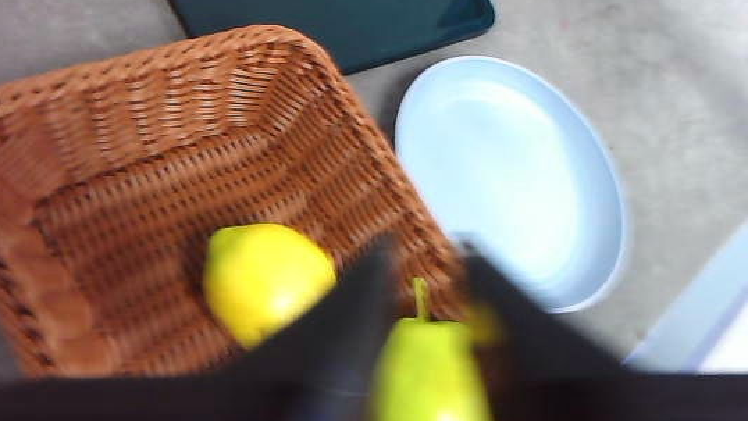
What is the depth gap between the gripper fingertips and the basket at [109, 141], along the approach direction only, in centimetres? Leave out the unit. 18.4
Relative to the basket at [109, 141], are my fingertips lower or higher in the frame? lower
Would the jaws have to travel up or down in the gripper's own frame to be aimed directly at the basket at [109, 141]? down
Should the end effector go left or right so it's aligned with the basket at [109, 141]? left
